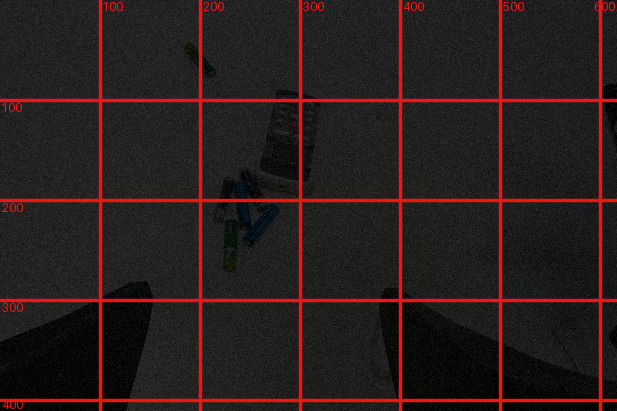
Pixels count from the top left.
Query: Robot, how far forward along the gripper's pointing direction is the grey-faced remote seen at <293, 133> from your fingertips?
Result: roughly 24.8 cm
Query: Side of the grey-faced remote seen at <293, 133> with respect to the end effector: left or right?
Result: right
